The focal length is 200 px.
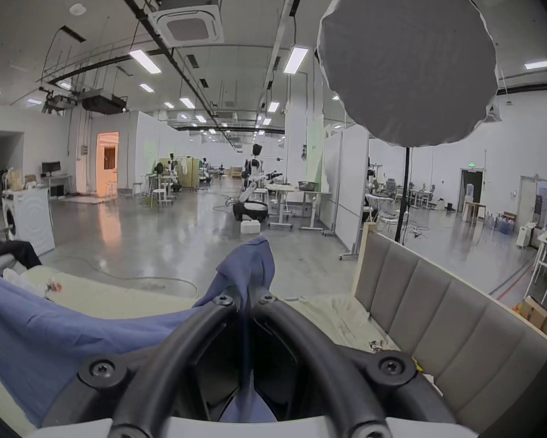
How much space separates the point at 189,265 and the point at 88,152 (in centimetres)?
688.8

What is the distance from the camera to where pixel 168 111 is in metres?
6.13

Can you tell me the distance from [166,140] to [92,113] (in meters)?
3.34

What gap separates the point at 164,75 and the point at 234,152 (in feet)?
12.22

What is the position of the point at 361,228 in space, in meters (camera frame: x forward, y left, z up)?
(2.527, -1.161, -0.140)

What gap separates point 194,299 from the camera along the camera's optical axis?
2.930ft

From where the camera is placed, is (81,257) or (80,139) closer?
(81,257)

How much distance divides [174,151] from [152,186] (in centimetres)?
162.9

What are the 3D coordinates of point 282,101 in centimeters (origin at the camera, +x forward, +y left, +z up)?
(606.9, -40.4, 394.3)

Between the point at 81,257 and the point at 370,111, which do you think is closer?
the point at 370,111

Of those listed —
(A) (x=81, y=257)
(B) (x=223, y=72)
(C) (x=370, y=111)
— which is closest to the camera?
(C) (x=370, y=111)

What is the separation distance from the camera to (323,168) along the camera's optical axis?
3.59 metres

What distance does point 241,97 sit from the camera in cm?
673.9

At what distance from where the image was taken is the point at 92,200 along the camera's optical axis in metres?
4.45

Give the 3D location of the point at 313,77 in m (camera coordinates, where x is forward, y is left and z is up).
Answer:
(5.060, -1.331, 4.251)

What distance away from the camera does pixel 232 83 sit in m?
6.18

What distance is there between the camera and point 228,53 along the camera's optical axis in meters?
4.66

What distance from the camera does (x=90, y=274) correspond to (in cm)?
149.4

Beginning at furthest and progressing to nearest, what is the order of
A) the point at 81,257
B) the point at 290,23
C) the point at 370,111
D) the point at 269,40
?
the point at 269,40
the point at 290,23
the point at 81,257
the point at 370,111

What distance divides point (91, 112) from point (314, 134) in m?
7.78

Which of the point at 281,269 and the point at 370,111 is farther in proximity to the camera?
the point at 281,269

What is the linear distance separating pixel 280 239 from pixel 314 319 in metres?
2.38

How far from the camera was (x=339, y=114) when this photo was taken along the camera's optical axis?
630.7 cm
